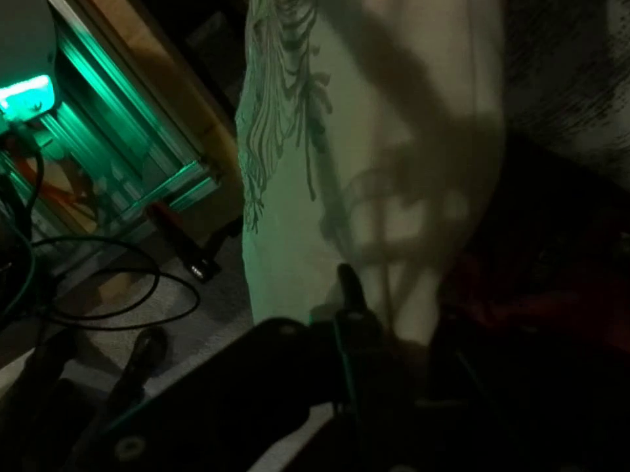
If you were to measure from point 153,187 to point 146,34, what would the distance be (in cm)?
15.7

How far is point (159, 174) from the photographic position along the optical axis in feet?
1.662

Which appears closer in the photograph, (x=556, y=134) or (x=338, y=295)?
(x=338, y=295)

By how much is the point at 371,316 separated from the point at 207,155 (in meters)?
0.422

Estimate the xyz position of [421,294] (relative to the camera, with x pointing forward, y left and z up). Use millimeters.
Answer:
(149, -32, -18)

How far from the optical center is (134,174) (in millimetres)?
509

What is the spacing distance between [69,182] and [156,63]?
0.160 meters

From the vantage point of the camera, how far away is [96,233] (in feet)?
1.754

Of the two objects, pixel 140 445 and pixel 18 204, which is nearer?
pixel 140 445

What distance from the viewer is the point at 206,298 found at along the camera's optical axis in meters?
1.499

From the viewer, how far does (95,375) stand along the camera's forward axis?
167.8 centimetres

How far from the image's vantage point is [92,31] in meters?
0.469

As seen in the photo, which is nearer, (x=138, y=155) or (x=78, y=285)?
(x=138, y=155)

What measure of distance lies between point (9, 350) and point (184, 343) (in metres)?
0.958

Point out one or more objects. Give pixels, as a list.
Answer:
- pillow (294, 263)

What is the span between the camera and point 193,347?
160.0 cm

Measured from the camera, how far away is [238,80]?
3.969 ft

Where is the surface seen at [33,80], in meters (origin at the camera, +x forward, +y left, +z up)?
(0.436, 0.261, 0.145)
